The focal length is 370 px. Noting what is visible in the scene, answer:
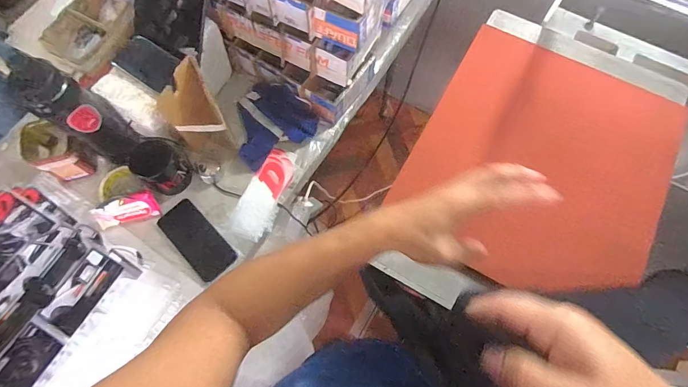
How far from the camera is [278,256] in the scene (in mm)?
405

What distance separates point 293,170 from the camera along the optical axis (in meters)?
0.775

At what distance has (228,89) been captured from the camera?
0.869 meters

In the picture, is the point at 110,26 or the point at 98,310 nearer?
the point at 98,310

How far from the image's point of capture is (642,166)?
622 millimetres

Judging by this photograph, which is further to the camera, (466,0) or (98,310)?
(466,0)

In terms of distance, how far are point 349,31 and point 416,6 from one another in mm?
355

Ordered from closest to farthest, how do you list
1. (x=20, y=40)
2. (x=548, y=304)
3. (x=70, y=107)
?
1. (x=548, y=304)
2. (x=70, y=107)
3. (x=20, y=40)

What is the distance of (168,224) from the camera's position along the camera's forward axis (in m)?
0.745

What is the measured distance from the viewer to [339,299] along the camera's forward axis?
1423 millimetres

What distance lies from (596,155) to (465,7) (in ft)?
2.043

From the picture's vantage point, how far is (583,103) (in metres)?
0.688

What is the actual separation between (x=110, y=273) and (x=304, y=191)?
1.337ft

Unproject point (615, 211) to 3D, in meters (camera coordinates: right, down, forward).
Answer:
(0.438, 0.028, 0.599)

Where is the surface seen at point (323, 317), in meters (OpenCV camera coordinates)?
(-0.057, 0.338, 1.022)

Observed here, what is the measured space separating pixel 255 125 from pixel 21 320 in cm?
56.1

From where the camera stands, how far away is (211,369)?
0.305 m

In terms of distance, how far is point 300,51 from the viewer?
73.6 centimetres

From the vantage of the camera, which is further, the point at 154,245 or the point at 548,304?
the point at 154,245

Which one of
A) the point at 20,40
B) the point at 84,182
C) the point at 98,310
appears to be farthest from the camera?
the point at 20,40

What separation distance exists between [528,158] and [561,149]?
6.0cm

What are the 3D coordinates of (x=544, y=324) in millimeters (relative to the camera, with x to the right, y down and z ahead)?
(128, 84, 238)

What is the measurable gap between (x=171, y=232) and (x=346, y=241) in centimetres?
48.7
